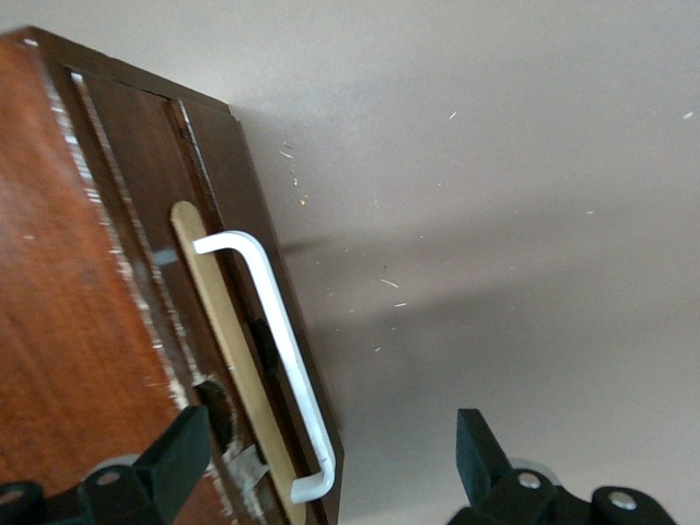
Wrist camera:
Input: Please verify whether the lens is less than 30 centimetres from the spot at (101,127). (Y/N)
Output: Y
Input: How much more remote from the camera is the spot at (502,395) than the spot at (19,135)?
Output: Estimated 24.9 centimetres.
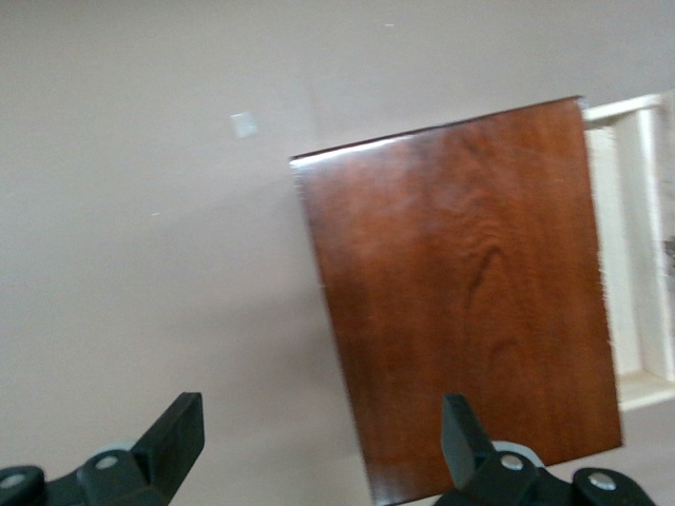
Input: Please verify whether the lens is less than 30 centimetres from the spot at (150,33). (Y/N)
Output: N
